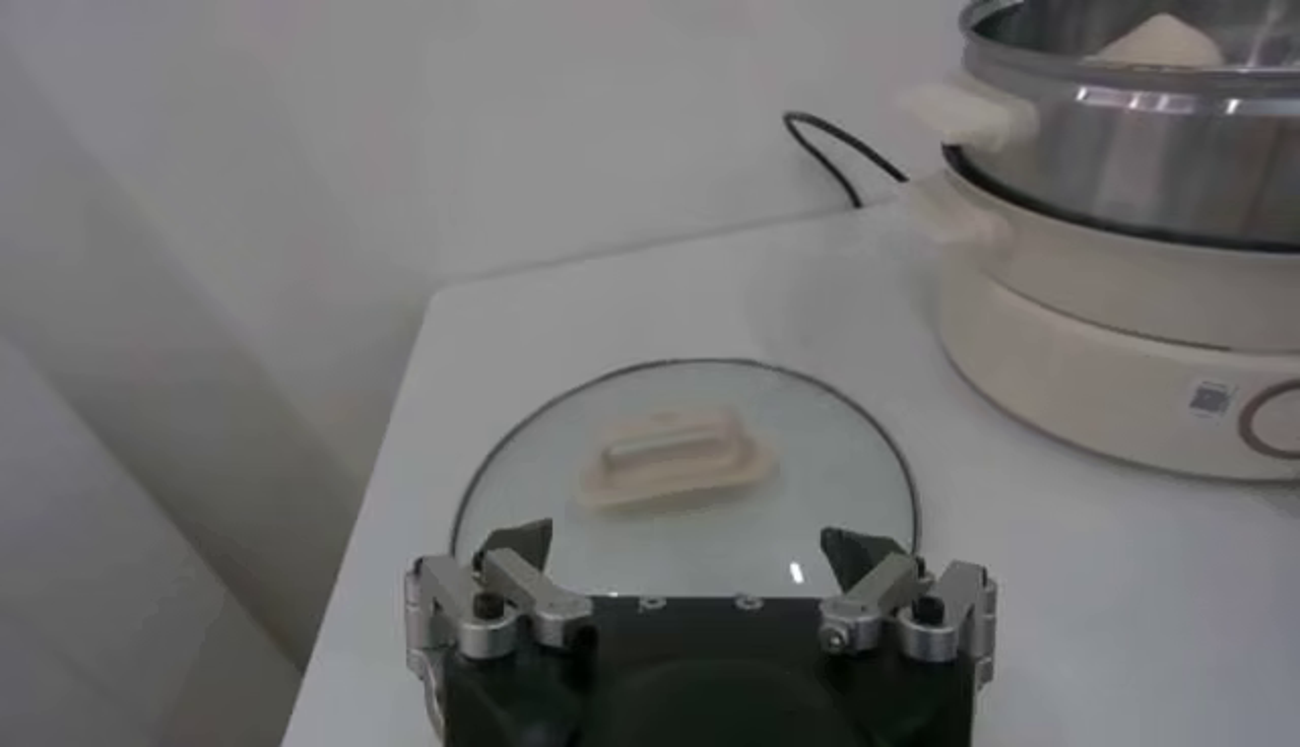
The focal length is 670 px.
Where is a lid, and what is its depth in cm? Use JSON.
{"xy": [693, 465], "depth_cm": 38.8}
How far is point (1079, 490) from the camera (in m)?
0.384
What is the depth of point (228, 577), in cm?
88.3
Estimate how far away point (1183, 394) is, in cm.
34.5
